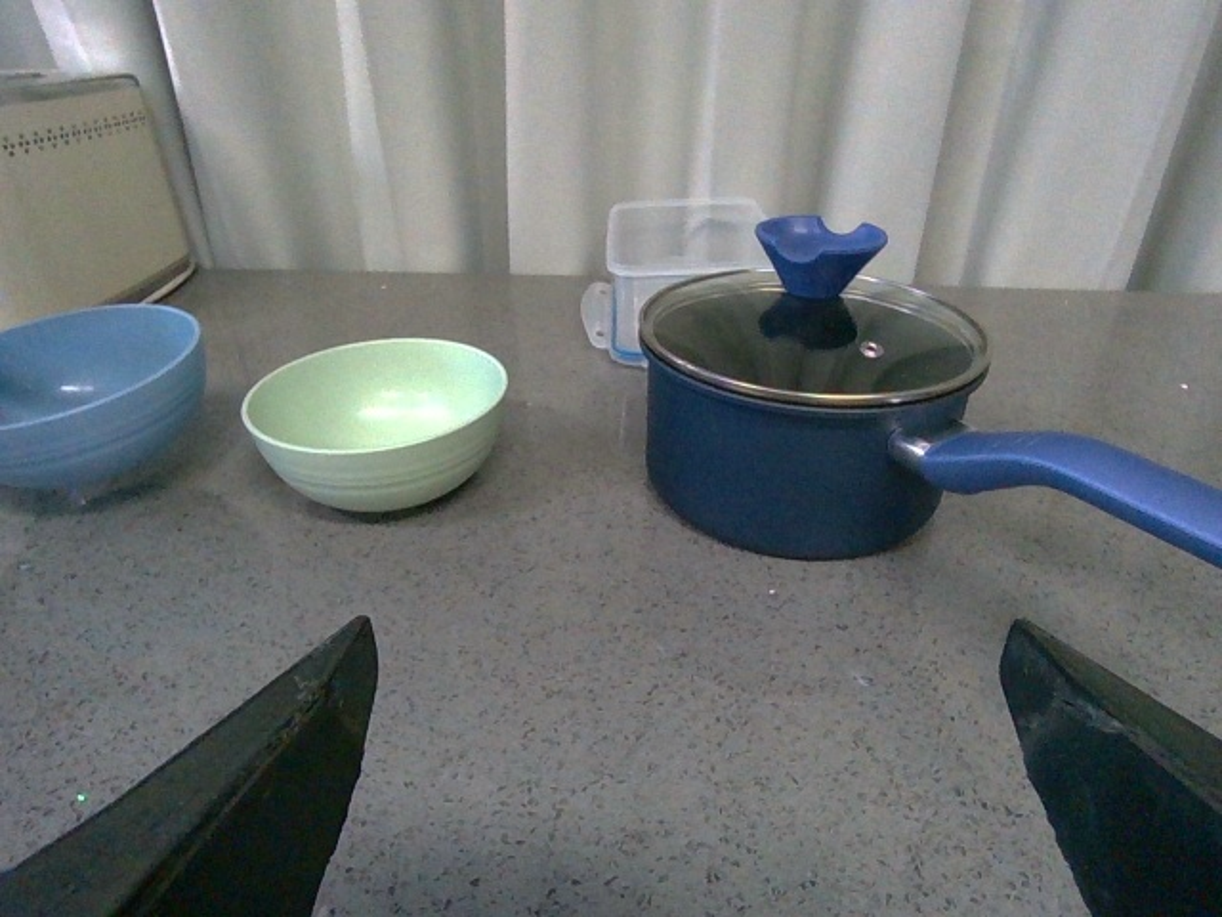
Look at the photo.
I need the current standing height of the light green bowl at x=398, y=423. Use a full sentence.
In this pose, the height of the light green bowl at x=398, y=423 is 5.7cm.
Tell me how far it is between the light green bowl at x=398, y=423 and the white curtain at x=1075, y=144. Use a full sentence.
The real-world distance between the light green bowl at x=398, y=423 and the white curtain at x=1075, y=144 is approximately 62.4cm.
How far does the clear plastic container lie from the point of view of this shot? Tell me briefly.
The clear plastic container sits 72.9cm from the camera.
